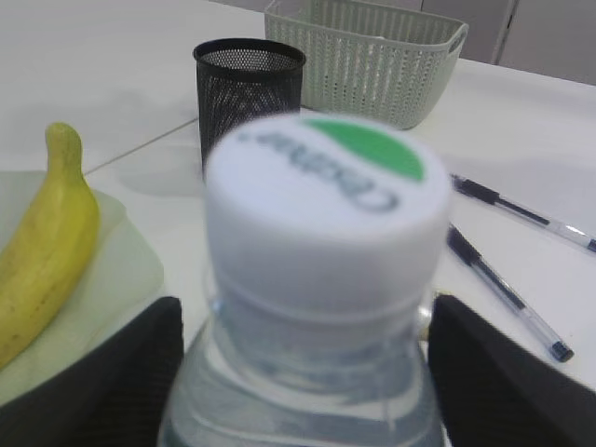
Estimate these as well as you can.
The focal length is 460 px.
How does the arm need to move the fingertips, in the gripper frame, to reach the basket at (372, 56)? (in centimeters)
6.8 cm to the right, 4.9 cm up and 37.8 cm forward
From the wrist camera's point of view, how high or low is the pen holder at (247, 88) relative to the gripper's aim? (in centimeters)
3.6 cm up
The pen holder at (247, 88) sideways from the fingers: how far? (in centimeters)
4.0 cm to the left
